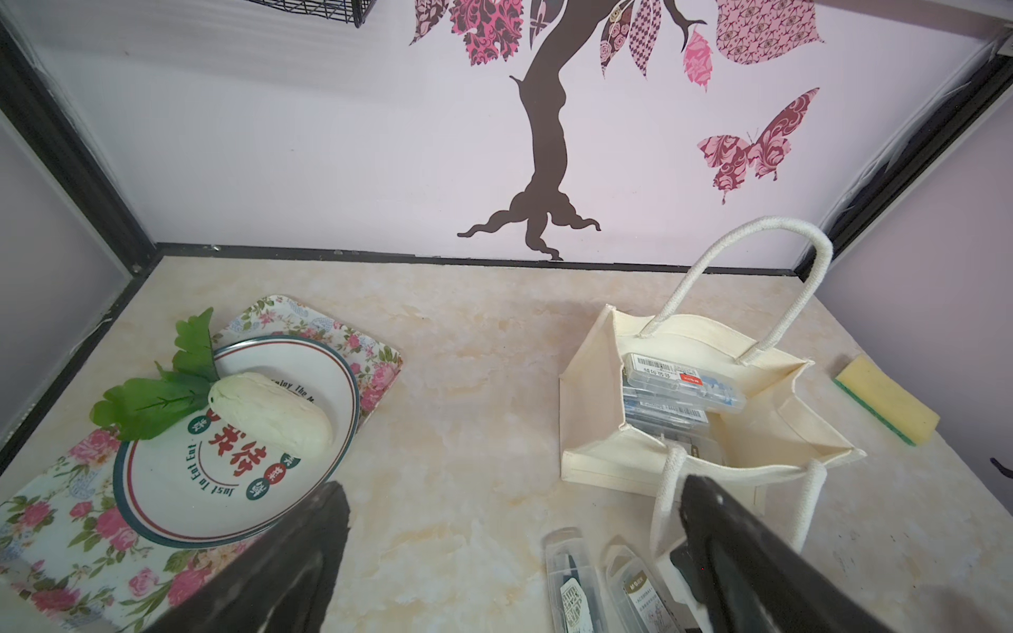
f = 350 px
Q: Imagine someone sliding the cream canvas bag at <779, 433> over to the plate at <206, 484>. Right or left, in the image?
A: Left
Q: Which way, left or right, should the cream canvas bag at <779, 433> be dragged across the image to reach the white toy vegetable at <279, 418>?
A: Left
